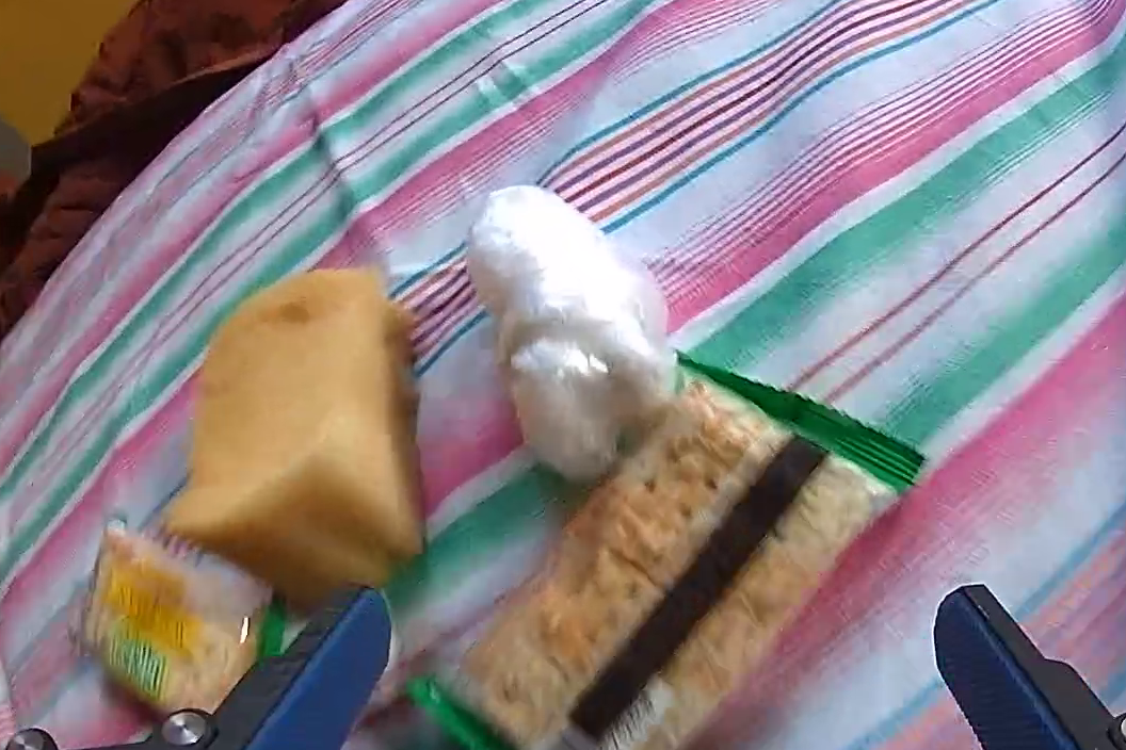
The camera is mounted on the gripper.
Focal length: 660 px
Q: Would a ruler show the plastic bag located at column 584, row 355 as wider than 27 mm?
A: yes
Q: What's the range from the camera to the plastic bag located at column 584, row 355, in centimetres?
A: It's 14.1 cm away.
